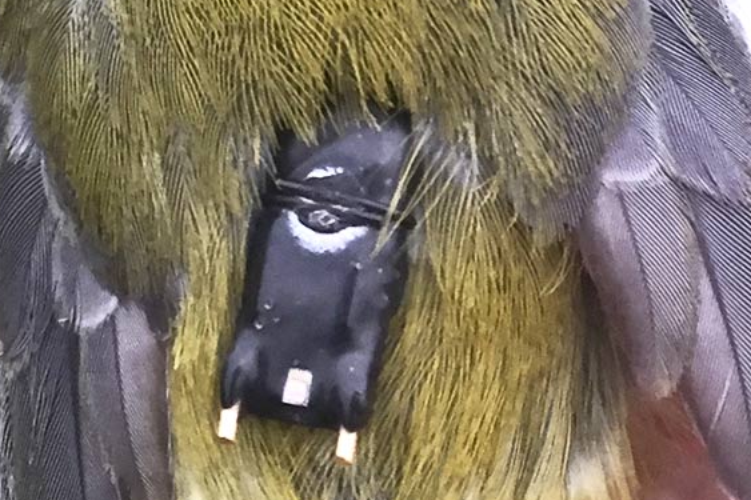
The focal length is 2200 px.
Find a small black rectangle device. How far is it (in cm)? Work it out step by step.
Position in the image: (323, 280)
Edge pixels: (288, 422), (356, 127)
Size in pixels = √((356 - 288)² + (422 - 127)²) = 303 px
Actual size ≈ 1.3 cm
Distance = focal length × actual size / size in pixels = 2200 × 1.3 / 303 = 9.4 cm
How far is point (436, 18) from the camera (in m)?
0.095
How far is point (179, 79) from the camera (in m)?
0.095
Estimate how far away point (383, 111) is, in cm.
9.5
